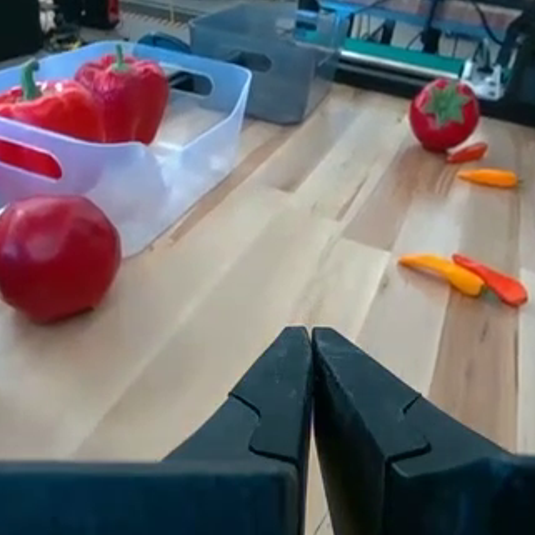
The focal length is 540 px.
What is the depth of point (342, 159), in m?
0.507
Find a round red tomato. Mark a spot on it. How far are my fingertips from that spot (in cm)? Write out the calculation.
Where the fingertips would meet: at (315, 355), depth: about 11.0 cm
Round red tomato: at (445, 107), depth: about 51.2 cm
Forward = object depth - fingertip depth = 51.2 - 11.0 = 40.2 cm
Right of the fingertips: about 16.2 cm
Down from the fingertips: about -16.5 cm
Total distance = sqrt(forward^2 + right^2 + down^2) = sqrt(40.2^2 + 16.2^2 + (-16.5)^2) = 46.4 cm
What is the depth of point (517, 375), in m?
0.290
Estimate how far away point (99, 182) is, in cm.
29.2
